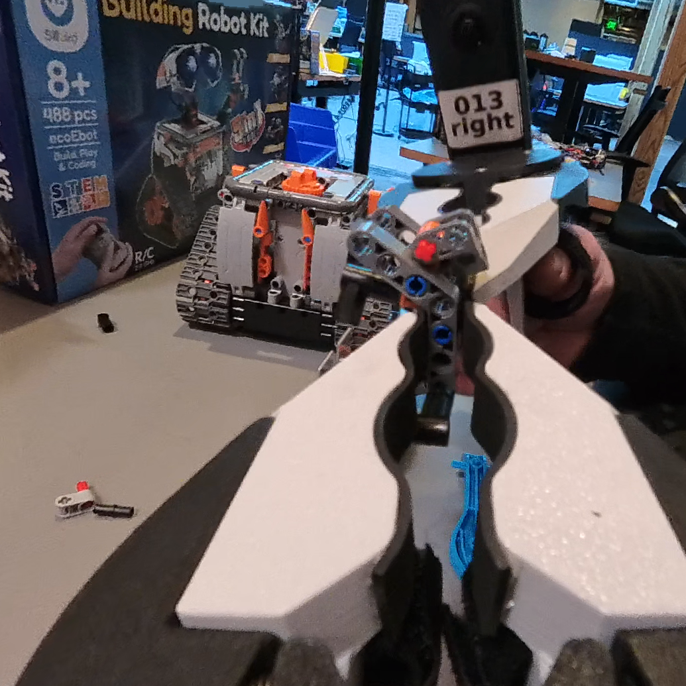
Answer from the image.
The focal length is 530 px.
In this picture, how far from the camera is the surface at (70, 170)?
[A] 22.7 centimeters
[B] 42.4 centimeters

[B] 42.4 centimeters

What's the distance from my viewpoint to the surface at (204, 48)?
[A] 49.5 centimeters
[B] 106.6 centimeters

[A] 49.5 centimeters

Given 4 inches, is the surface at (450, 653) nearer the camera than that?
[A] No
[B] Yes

[A] No

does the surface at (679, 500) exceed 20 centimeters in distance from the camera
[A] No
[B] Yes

[A] No

